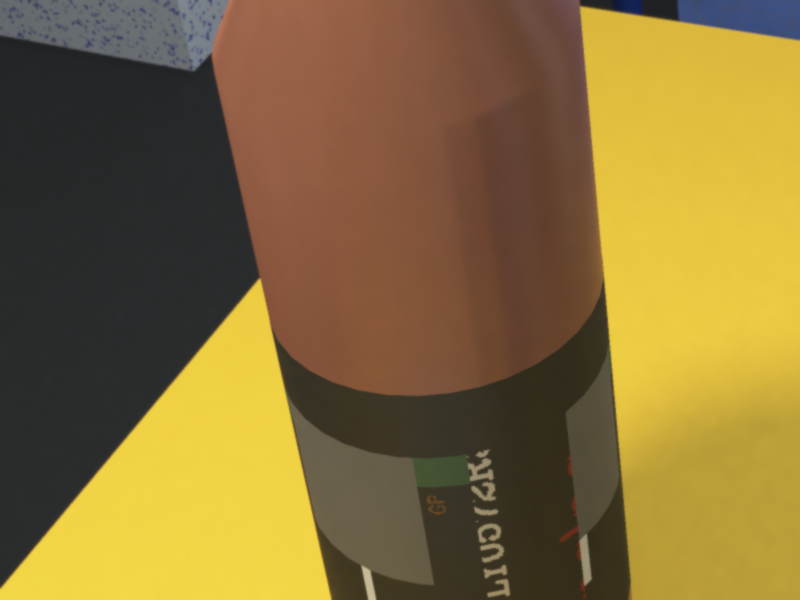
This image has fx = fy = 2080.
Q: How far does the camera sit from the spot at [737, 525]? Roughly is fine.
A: 67 cm
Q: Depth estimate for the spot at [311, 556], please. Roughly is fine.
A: 69 cm
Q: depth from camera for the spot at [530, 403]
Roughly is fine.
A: 52 cm
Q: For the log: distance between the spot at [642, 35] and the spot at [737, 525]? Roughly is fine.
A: 30 cm
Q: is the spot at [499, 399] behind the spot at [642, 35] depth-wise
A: no
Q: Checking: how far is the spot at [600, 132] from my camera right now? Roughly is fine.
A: 85 cm
